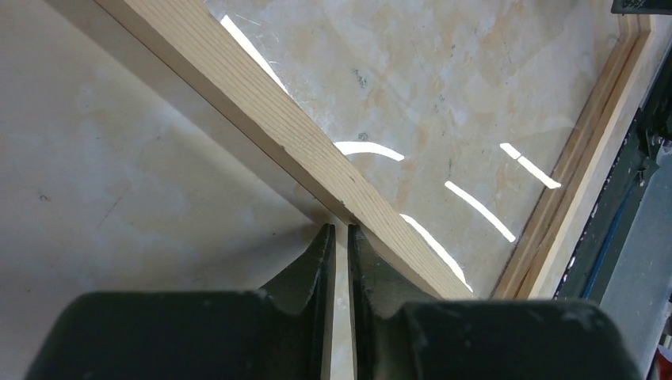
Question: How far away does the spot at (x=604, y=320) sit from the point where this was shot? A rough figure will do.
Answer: 3 centimeters

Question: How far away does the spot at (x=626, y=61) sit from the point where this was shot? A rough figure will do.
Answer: 32 centimeters

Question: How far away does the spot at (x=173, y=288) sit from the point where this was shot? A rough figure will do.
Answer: 12 centimeters

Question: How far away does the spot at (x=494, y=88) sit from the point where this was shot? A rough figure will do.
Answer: 22 centimeters

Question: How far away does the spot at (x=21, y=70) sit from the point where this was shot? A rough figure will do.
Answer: 9 centimeters

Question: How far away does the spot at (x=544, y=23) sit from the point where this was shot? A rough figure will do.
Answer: 24 centimeters

